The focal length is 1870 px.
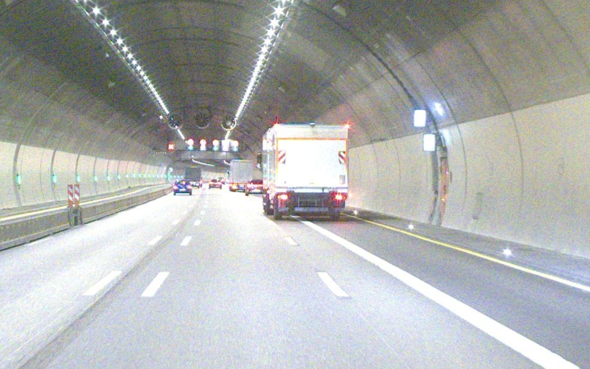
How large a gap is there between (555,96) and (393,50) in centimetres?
2025

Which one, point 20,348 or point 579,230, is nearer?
point 20,348

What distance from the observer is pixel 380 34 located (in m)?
58.0

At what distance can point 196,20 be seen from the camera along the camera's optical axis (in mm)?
78593

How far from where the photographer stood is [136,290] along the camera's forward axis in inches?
975

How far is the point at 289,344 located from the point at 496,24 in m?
23.9

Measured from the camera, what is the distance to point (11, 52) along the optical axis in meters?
63.4

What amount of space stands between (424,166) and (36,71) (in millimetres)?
15696

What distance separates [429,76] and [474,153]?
10.6 ft

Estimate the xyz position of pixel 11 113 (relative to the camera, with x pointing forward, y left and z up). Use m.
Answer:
(75.74, 11.53, 2.88)

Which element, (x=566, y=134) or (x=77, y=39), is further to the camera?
(x=77, y=39)

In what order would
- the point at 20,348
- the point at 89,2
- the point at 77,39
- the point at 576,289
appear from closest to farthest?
1. the point at 20,348
2. the point at 576,289
3. the point at 89,2
4. the point at 77,39

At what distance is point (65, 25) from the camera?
6648cm

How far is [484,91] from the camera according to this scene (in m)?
47.5

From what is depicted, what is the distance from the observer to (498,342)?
17865 mm

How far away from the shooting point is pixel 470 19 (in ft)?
139

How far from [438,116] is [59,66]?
24447 mm

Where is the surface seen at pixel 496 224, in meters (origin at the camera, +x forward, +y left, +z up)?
(49.00, -5.26, -1.04)

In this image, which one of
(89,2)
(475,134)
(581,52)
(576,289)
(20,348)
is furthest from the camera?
(89,2)

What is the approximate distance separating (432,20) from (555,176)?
8.12 metres

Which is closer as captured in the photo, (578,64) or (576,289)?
(576,289)

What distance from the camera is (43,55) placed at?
231 ft

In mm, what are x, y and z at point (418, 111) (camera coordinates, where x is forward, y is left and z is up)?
(65040, -4285, 2515)
